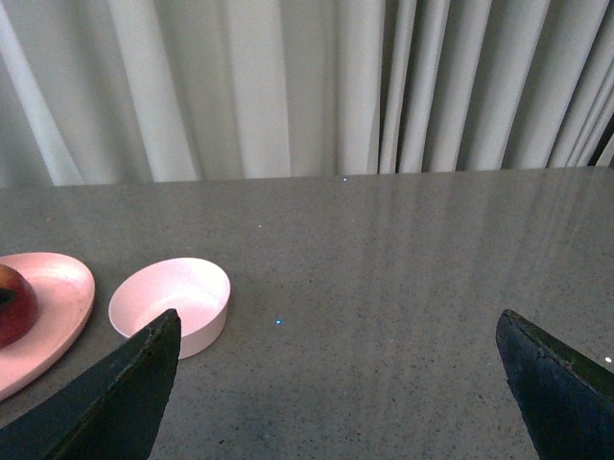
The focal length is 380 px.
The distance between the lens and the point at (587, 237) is 549 mm.
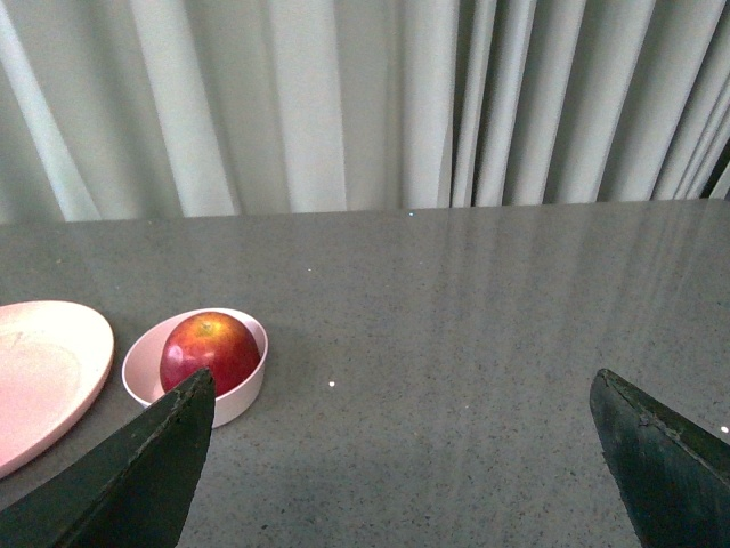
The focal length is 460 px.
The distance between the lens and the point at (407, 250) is 622 mm.
